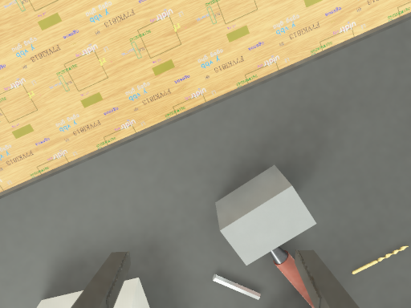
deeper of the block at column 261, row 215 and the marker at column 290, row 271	The marker.
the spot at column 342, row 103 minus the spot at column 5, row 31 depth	-73.4 cm.
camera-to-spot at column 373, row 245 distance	27.9 cm.
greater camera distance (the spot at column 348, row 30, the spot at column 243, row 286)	The spot at column 348, row 30.
